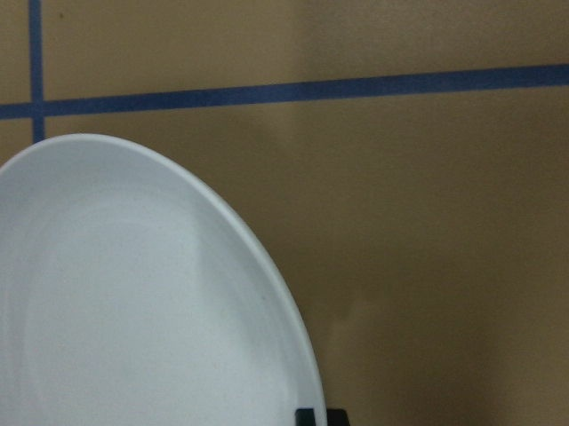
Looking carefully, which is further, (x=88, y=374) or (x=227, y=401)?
(x=88, y=374)

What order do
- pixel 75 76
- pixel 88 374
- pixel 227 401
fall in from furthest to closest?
pixel 75 76, pixel 88 374, pixel 227 401

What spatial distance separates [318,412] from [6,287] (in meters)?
0.180

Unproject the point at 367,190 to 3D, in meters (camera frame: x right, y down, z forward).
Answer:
(0.044, -0.011, 0.219)

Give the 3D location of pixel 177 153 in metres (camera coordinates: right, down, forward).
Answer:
(-0.064, -0.034, 0.245)

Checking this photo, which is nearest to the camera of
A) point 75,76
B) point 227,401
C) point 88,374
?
point 227,401

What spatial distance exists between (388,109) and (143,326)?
0.165 m

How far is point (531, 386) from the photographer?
20.3 cm

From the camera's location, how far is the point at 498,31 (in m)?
0.202

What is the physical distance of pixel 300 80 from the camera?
22.6 centimetres

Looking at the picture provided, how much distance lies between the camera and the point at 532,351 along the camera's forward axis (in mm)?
203

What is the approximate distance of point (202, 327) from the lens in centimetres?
19.7

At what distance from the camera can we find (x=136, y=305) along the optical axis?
200 millimetres

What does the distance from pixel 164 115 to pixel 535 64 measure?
200 mm

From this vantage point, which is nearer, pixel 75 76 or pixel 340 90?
pixel 340 90

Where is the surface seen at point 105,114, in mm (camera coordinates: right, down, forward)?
(-112, -61, 256)

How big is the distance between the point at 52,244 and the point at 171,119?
9.5 centimetres

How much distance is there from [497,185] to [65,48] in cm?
26.8

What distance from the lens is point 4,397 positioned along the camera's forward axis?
0.226 m

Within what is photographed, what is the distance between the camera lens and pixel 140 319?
199 millimetres

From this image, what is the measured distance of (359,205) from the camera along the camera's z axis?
0.220 metres

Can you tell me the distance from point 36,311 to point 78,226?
55 mm

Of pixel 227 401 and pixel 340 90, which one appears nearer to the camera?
pixel 227 401
